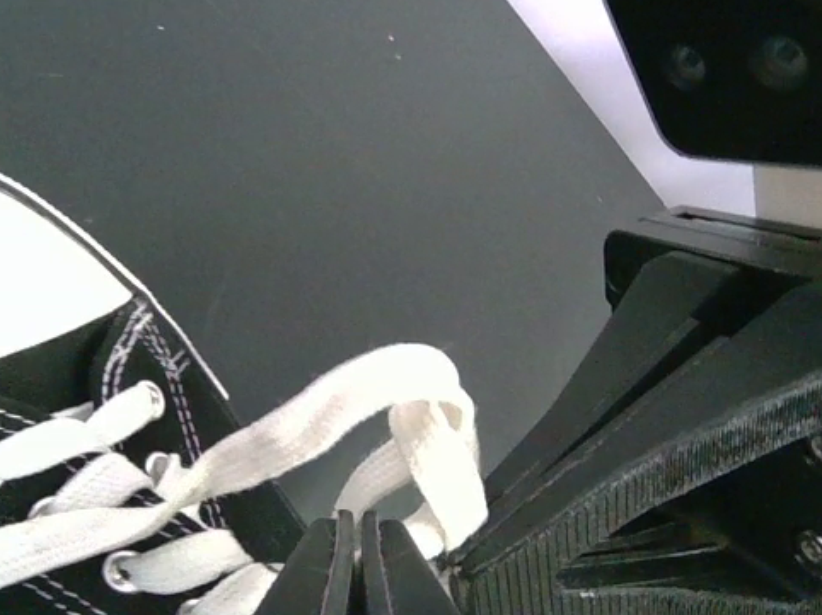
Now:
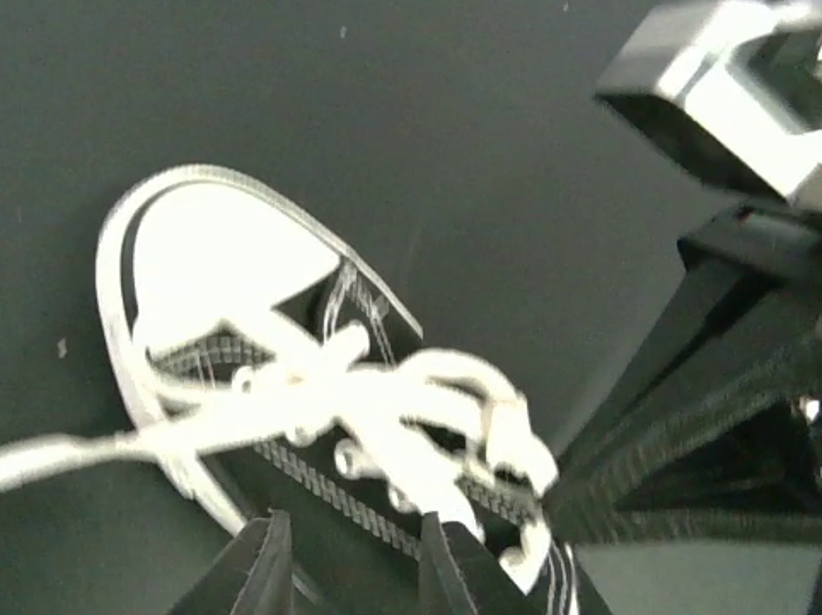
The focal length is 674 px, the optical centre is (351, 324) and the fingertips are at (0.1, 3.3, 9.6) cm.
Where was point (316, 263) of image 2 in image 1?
[96, 292]
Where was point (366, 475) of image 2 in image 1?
[148, 591]
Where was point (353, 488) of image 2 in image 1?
[124, 608]
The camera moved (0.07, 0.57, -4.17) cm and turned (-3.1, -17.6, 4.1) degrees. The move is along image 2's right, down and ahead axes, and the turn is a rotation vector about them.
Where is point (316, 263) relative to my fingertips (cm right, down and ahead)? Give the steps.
Match in image 1: (96, 292)
Lens distortion: small
Corrected for the turn = (96, 292) rotated by (3.1, 17.6, -4.1) degrees = (311, 268)
Shift in x = 311 − 316 = -5 px, too small to triangulate
Depth by eye ≈ 20.7 cm
Right of the camera = (x − centre x) × depth ÷ focal length = (316 − 351) × 20.7 ÷ 674 = -1.1 cm
Down from the camera = (y − centre y) × depth ÷ focal length = (263 − 324) × 20.7 ÷ 674 = -1.9 cm
From the fingertips = (right, down, depth) − fingertips = (-1.1, -1.9, 20.7) − (0.1, 3.3, 9.6) = (-1.2, -5.2, 11.1) cm
Is that point where the fingertips would close? no
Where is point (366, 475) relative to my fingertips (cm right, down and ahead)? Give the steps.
Match in image 1: (148, 591)
Lens distortion: small
Corrected for the turn = (148, 591) rotated by (3.1, 17.6, -4.1) degrees = (380, 546)
Shift in y = 546 − 475 = 71 px
Pixels from centre = 546 − 324 = 222 px
Depth = (focal length × move down − pixels from centre × move ahead) ÷ shift = (674 × 0.57 − 222 × (-4.17)) ÷ 71 = (384.18 − (-925.74)) ÷ 71 = 1309.92 ÷ 71 = 18.4 cm
Right of the camera = (x − centre x) × depth ÷ focal length = (366 − 351) × 18.4 ÷ 674 = 0.4 cm
Down from the camera = (y − centre y) × depth ÷ focal length = (475 − 324) × 18.4 ÷ 674 = 4.1 cm
From the fingertips = (right, down, depth) − fingertips = (0.4, 4.1, 18.4) − (0.1, 3.3, 9.6) = (0.3, 0.8, 8.8) cm
Is that point where the fingertips would close? no
